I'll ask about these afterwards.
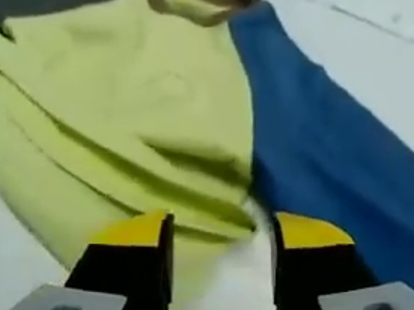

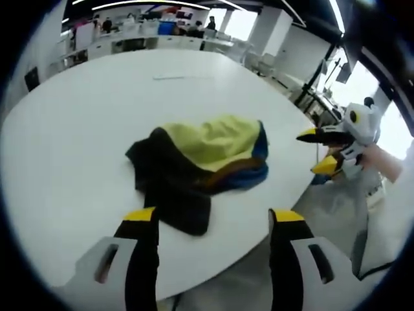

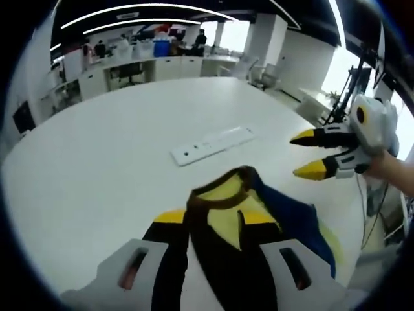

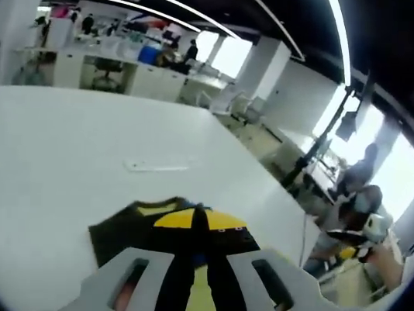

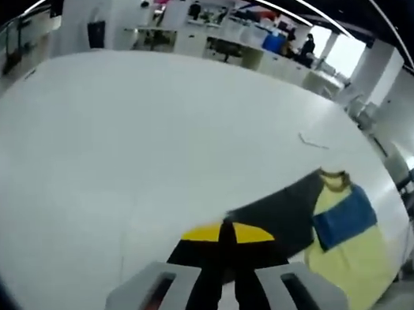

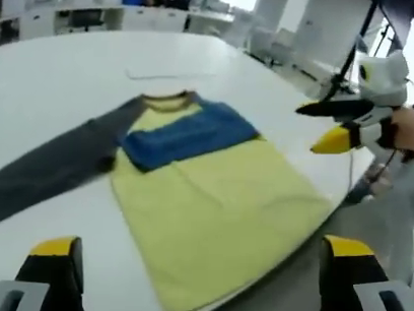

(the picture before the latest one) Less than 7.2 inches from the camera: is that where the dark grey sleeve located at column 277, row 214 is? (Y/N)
N
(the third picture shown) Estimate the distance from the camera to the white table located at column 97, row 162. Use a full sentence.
From the look of it, the white table located at column 97, row 162 is 9.8 inches from the camera.
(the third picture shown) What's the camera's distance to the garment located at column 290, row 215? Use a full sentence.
Seen from the camera, the garment located at column 290, row 215 lies at a depth of 8.3 inches.
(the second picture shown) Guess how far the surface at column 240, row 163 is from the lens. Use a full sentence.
The z-distance from the camera to the surface at column 240, row 163 is 9.8 inches.
